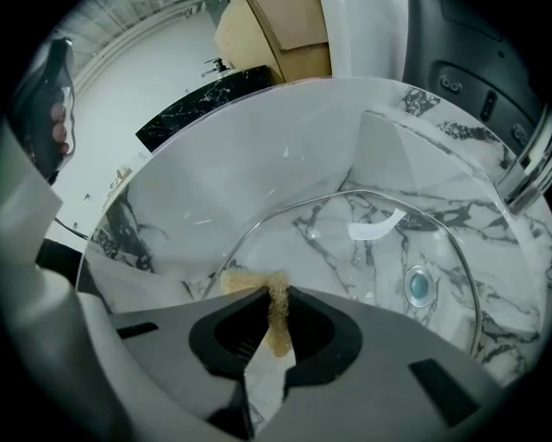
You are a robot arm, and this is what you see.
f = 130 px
Query: The spot located at (x=370, y=251) or the point at (x=348, y=190), farther from camera?
Result: The point at (x=348, y=190) is more distant.
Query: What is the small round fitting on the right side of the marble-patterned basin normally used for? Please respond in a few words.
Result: Letting water drain away
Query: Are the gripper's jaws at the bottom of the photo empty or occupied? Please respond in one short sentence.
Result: The gripper's jaws are occupied by a tan, porous-looking item.
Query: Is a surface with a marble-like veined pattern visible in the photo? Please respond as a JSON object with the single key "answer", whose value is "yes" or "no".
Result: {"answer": "yes"}
